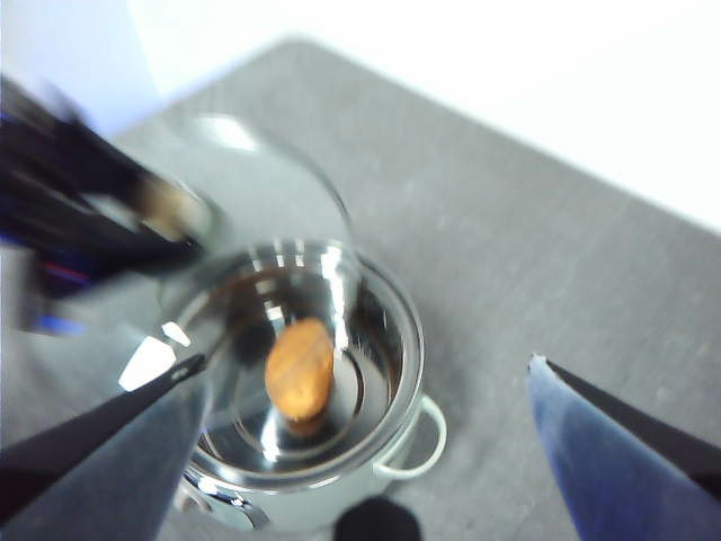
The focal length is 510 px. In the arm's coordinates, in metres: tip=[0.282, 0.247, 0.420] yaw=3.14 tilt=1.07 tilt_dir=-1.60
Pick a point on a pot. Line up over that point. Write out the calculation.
Pot: pixel (394, 452)
Going straight down, the gripper lands: below the image
Offset right in the image ≈ 0.037 m
Offset up in the image ≈ 0.083 m
Image right, in the arm's axes = (cos(yaw), sin(yaw)) = (cos(3.14), sin(3.14)) = (-1.000, 0.002)
Image up, in the arm's axes = (-sin(yaw), cos(yaw)) = (-0.002, -1.000)
Move = offset right · image right + offset up · image up = 0.037 · (-1.000, 0.002) + 0.083 · (-0.002, -1.000) = (-0.037, -0.083) m
Target = tip + move = (0.282, 0.247) + (-0.037, -0.083) = (0.245, 0.164) m
Length of the move = √((-0.037)² + (-0.083)²) = 0.091 m
Already lined up (within 0.02 m)? 0.091 ≥ 0.02, so no
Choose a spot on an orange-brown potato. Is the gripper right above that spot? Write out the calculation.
Orange-brown potato: pixel (301, 367)
Going straight down, the gripper lands: below the image
Offset right in the image ≈ -0.045 m
Offset up in the image ≈ 0.163 m
Image right, in the arm's axes = (cos(yaw), sin(yaw)) = (cos(3.14), sin(3.14)) = (-1.000, 0.002)
Image up, in the arm's axes = (-sin(yaw), cos(yaw)) = (-0.002, -1.000)
Move = offset right · image right + offset up · image up = -0.045 · (-1.000, 0.002) + 0.163 · (-0.002, -1.000) = (0.045, -0.163) m
Target = tip + move = (0.282, 0.247) + (0.045, -0.163) = (0.327, 0.084) m
Length of the move = √(0.045² + (-0.163)²) = 0.169 m
Lined up (within 0.02 m)? 0.169 ≥ 0.02, so no
